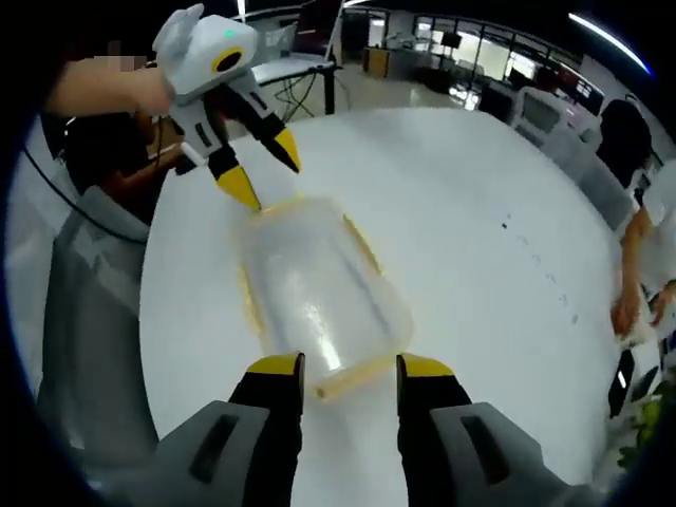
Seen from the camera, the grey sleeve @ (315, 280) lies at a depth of 9.9 in.
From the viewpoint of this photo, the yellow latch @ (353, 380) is 7.5 in away.
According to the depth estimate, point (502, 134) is 21.4 in from the camera.
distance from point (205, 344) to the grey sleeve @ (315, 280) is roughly 6.0 in
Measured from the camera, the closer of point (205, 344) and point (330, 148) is point (205, 344).
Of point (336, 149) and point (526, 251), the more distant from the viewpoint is point (336, 149).
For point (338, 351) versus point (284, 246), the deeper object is point (284, 246).
